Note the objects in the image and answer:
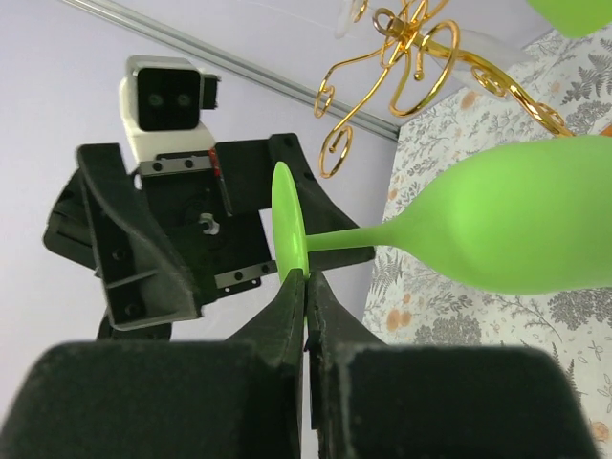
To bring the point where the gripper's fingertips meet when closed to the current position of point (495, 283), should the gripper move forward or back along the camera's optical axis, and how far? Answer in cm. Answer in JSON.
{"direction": "forward", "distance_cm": 2.1}

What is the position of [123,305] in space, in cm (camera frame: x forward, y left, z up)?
(19.2, 9.6, -3.7)

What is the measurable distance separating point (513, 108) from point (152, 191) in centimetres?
59.2

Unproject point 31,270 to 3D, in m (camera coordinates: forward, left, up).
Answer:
(0.696, 0.524, -0.068)

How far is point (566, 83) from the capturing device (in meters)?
0.519

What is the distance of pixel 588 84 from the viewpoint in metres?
0.489

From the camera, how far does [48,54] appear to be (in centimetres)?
73.8

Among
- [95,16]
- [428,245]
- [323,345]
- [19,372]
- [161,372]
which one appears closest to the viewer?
[161,372]

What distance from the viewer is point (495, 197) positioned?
0.539 feet

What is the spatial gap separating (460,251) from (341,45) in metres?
0.681

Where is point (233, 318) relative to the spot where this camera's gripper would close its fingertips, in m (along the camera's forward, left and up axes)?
(0.667, 0.164, -0.167)

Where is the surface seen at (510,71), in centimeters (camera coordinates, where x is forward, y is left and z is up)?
(63.4, -34.4, 27.9)

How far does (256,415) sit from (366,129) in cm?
99.2

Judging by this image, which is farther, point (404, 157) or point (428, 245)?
point (404, 157)

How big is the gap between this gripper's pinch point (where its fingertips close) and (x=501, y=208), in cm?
9.0

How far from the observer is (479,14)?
596 mm

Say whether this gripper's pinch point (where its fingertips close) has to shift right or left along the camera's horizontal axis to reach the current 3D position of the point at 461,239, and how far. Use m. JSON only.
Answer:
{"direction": "right", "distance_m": 0.069}

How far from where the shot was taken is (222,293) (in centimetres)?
23.8

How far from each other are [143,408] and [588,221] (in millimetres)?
179

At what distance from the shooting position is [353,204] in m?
0.946

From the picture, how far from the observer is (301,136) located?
2.996 ft

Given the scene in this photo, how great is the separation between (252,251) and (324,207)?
0.220 feet

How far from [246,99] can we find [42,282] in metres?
0.567

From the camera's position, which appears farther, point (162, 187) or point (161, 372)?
point (162, 187)

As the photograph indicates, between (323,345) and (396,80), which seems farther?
(396,80)

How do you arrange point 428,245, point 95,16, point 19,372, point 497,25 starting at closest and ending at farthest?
point 428,245, point 497,25, point 19,372, point 95,16

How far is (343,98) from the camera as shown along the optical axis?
2.997 feet
